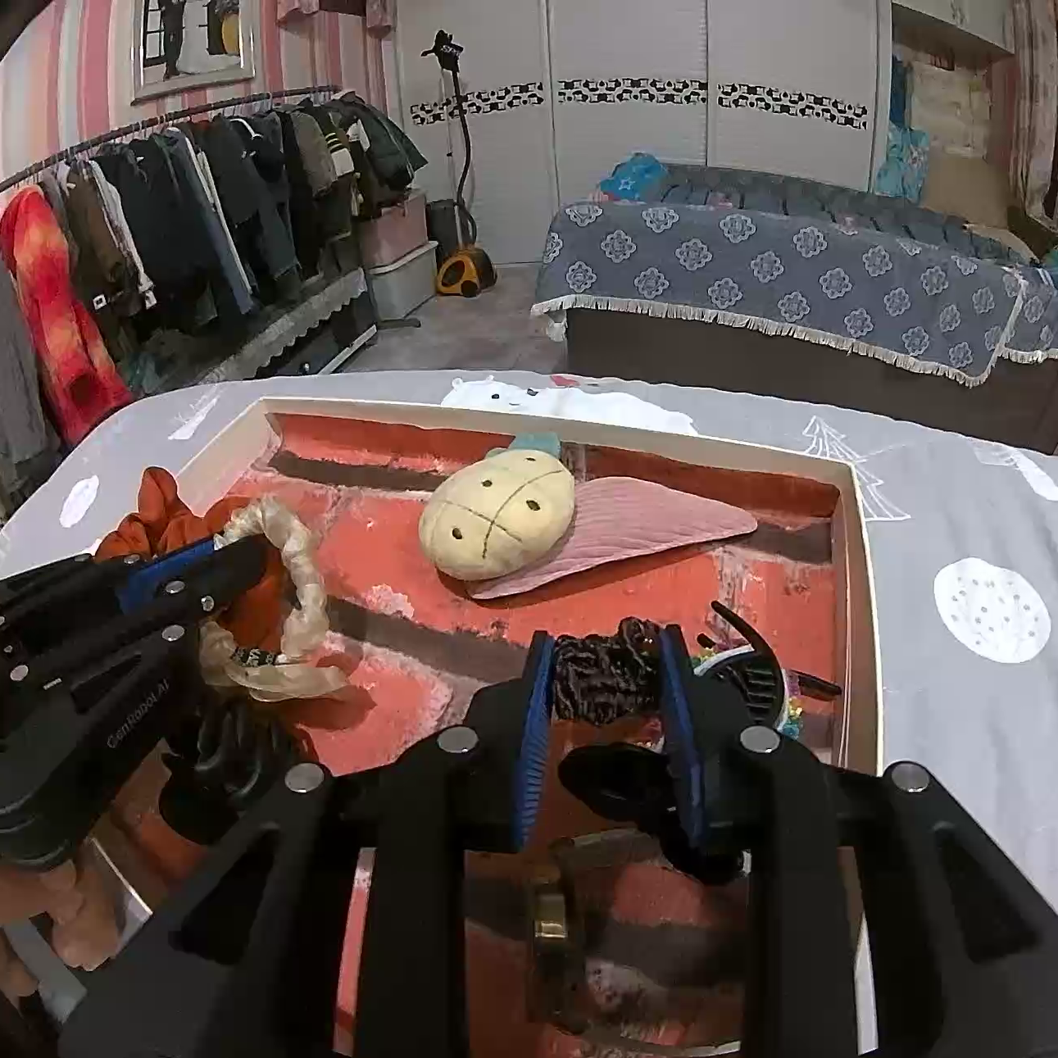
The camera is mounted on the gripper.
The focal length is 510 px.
Question: Compute the depth of the dark braided scrunchie in camera coordinates.
1: 115mm
2: 71mm
Answer: 1

Question: Would you mind estimating how wide the pineapple plush clip at (499, 515) is?
1: 118mm
2: 59mm
Answer: 2

Question: For this image, determine the depth of the brown clip at (552, 910).
1: 78mm
2: 18mm
3: 37mm
4: 8mm
Answer: 1

